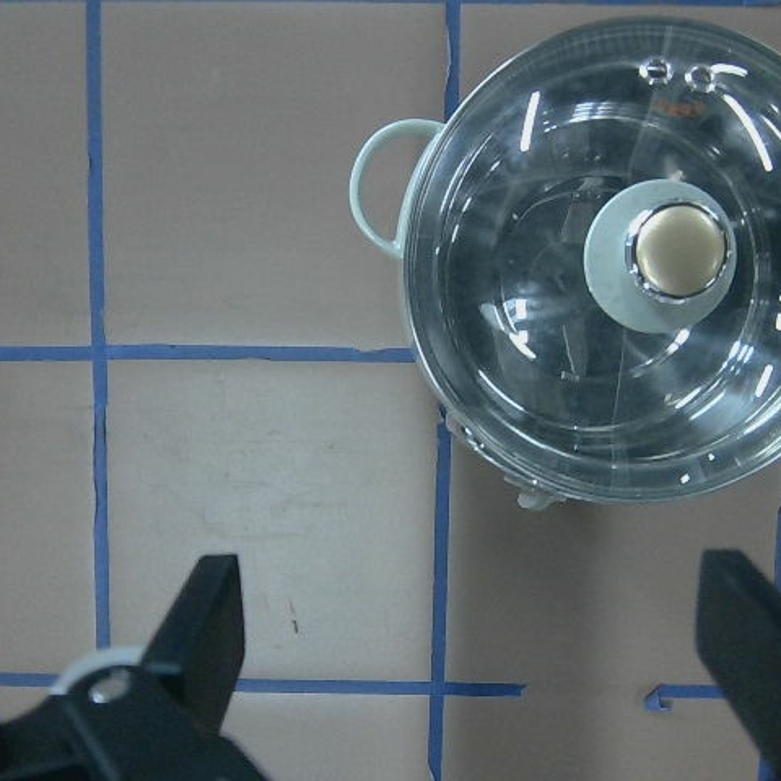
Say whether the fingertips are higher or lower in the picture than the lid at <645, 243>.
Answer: lower
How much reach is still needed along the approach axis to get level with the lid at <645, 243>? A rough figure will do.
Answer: 18 cm
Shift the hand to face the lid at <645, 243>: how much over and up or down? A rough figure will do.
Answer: 8 cm right, 6 cm up
